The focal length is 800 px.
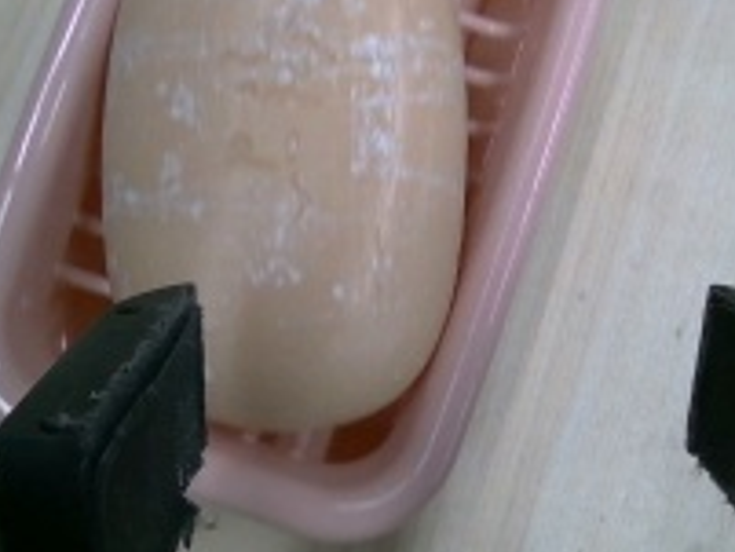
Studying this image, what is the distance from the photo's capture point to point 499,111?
0.469ft

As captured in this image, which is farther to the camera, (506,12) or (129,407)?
(506,12)

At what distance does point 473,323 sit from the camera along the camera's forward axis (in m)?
0.129

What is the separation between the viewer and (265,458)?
129 millimetres

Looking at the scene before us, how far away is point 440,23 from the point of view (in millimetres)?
123

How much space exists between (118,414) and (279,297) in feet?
0.158

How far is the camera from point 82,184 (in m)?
0.142

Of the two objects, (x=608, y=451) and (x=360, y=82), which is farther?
(x=608, y=451)

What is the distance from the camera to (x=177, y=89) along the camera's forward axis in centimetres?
11.9

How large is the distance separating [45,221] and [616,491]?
11.9cm

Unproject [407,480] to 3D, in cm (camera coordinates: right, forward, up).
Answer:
(0.6, 12.4, -3.2)

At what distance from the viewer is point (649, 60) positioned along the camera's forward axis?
6.47 inches

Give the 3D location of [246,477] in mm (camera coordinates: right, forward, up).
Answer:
(-19, 126, -32)

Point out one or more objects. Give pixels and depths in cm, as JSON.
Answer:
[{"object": "pink soap dish", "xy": [557, 71], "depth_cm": 13.2}]

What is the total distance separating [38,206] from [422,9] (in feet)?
0.235

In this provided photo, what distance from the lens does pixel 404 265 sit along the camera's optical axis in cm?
11.9

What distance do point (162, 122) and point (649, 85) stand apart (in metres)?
0.101

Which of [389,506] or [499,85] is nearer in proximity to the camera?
[389,506]
